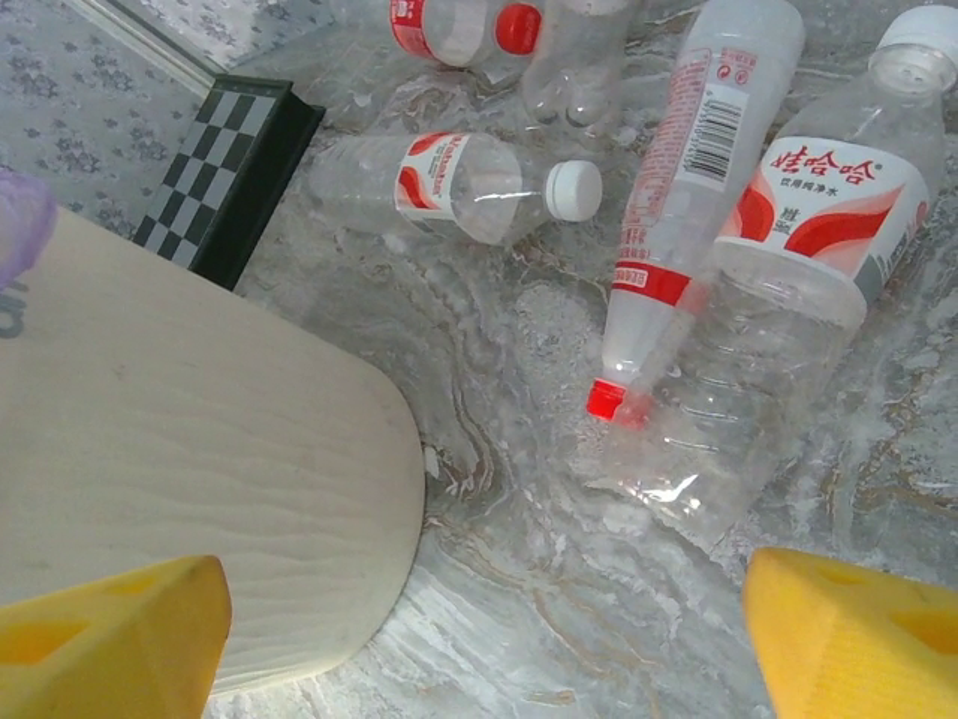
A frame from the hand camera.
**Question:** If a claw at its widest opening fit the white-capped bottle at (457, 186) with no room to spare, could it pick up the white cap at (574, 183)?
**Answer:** yes

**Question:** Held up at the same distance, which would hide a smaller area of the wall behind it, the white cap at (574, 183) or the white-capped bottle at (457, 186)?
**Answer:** the white cap

